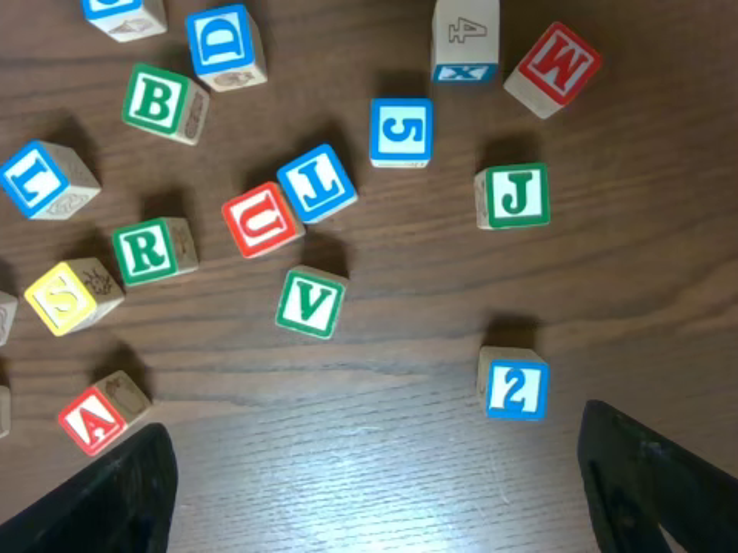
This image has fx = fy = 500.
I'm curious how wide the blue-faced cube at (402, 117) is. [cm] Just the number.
3.0
